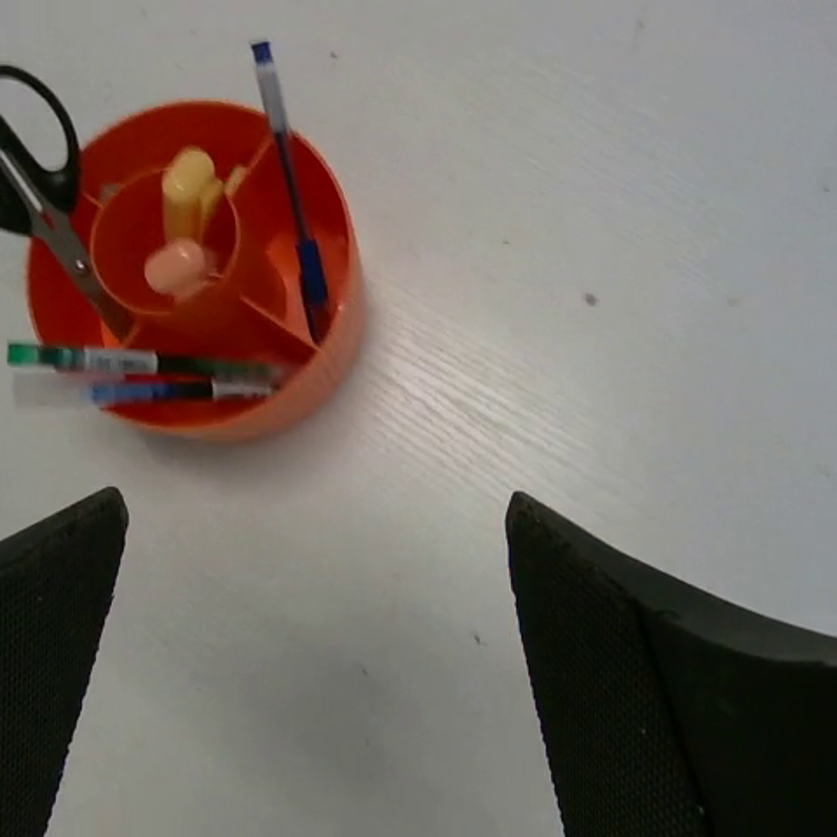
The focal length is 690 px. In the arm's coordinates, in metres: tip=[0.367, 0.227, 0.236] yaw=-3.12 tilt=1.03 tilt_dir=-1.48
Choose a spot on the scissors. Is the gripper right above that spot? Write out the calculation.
Scissors: pixel (18, 178)
Where the gripper would land: (383, 518)
Offset right in the picture ≈ -0.150 m
Offset up in the picture ≈ 0.144 m
Picture right, in the arm's axes = (cos(yaw), sin(yaw)) = (cos(-3.12), sin(-3.12)) = (-1.000, -0.022)
Picture up, in the arm's axes = (-sin(yaw), cos(yaw)) = (0.022, -1.000)
Move = offset right · picture right + offset up · picture up = -0.150 · (-1.000, -0.022) + 0.144 · (0.022, -1.000) = (0.153, -0.141) m
Target = tip + move = (0.367, 0.227) + (0.153, -0.141) = (0.520, 0.086) m
Distance to move = √(0.153² + (-0.141)²) = 0.208 m
Lined up (within 0.02 m)? 0.208 ≥ 0.02, so no
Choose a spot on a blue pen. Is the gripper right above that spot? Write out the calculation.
Blue pen: pixel (313, 278)
Where the gripper would land: (383, 518)
Offset right in the picture ≈ -0.027 m
Offset up in the picture ≈ 0.108 m
Picture right, in the arm's axes = (cos(yaw), sin(yaw)) = (cos(-3.12), sin(-3.12)) = (-1.000, -0.022)
Picture up, in the arm's axes = (-sin(yaw), cos(yaw)) = (0.022, -1.000)
Move = offset right · picture right + offset up · picture up = -0.027 · (-1.000, -0.022) + 0.108 · (0.022, -1.000) = (0.029, -0.107) m
Target = tip + move = (0.367, 0.227) + (0.029, -0.107) = (0.396, 0.120) m
Distance to move = √(0.029² + (-0.107)²) = 0.111 m
Lined up (within 0.02 m)? 0.111 ≥ 0.02, so no
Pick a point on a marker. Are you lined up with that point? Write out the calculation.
Marker: pixel (68, 358)
Where the gripper would land: (383, 518)
Offset right in the picture ≈ -0.120 m
Offset up in the picture ≈ 0.063 m
Picture right, in the arm's axes = (cos(yaw), sin(yaw)) = (cos(-3.12), sin(-3.12)) = (-1.000, -0.022)
Picture up, in the arm's axes = (-sin(yaw), cos(yaw)) = (0.022, -1.000)
Move = offset right · picture right + offset up · picture up = -0.120 · (-1.000, -0.022) + 0.063 · (0.022, -1.000) = (0.121, -0.060) m
Target = tip + move = (0.367, 0.227) + (0.121, -0.060) = (0.488, 0.167) m
Distance to move = √(0.121² + (-0.060)²) = 0.135 m
Lined up (within 0.02 m)? 0.135 ≥ 0.02, so no
